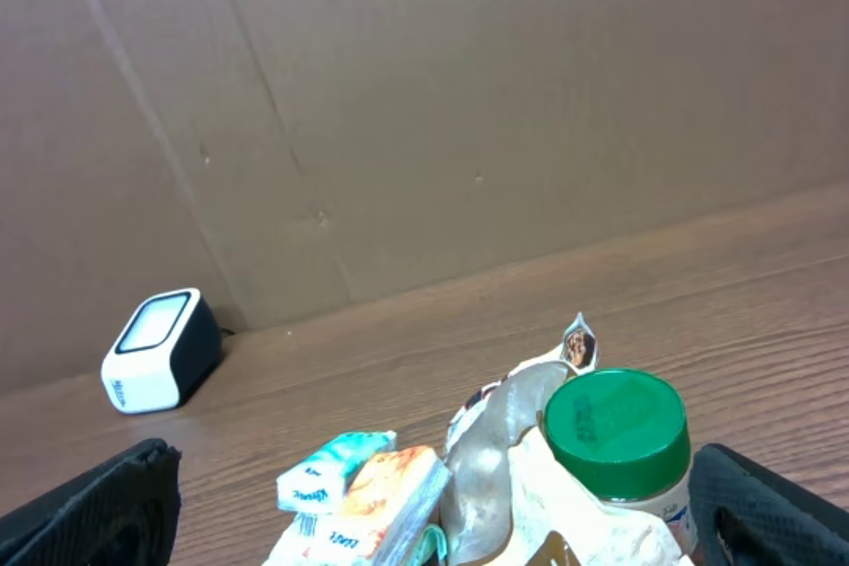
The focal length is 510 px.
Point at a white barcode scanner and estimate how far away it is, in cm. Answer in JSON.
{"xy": [162, 359], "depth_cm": 51.8}
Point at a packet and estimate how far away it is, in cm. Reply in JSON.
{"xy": [313, 481], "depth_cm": 30.9}
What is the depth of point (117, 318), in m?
0.673
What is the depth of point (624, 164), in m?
0.577
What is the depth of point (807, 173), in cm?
58.0
